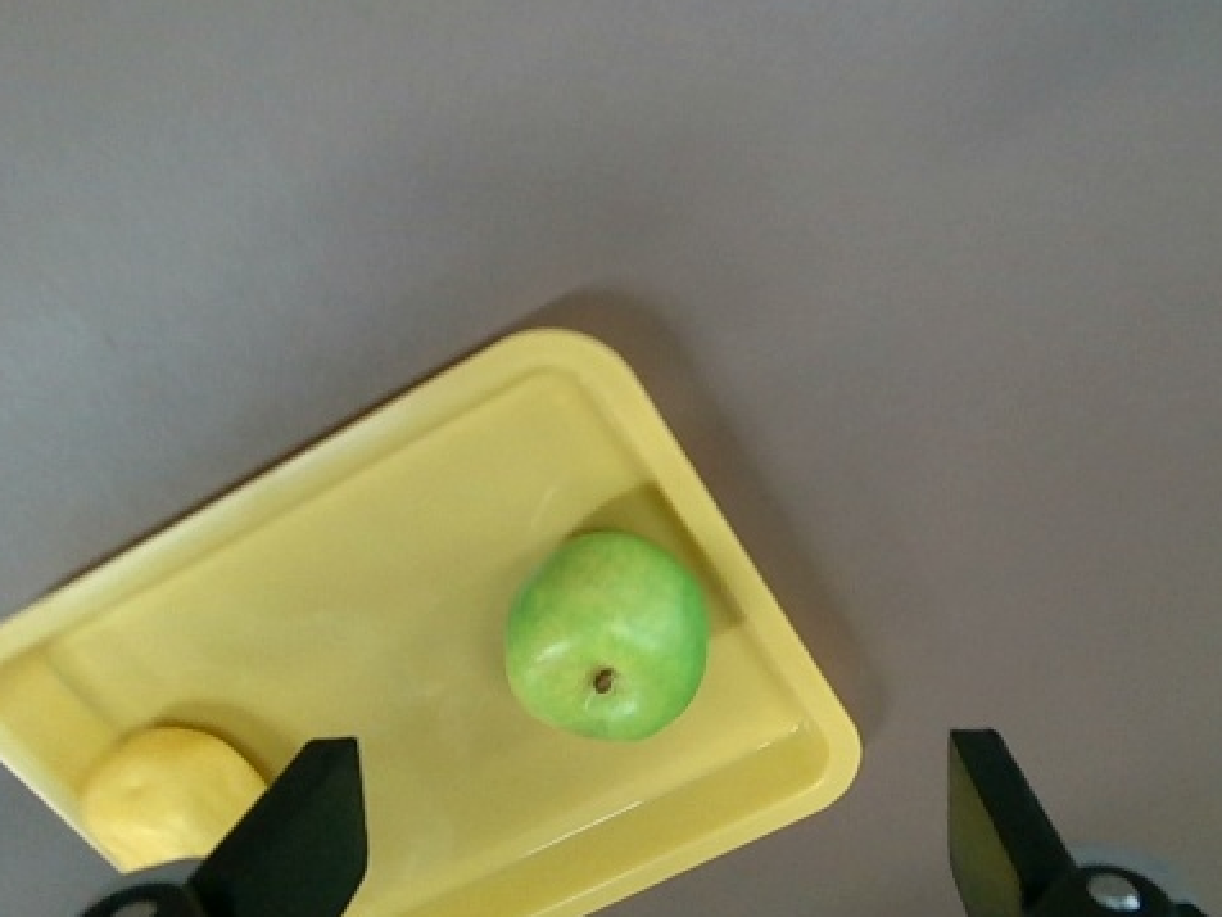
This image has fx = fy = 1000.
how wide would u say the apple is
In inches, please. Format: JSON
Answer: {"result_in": 3.1}
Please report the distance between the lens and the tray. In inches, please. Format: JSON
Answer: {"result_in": 17.0}
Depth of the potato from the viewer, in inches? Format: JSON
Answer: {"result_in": 16.6}
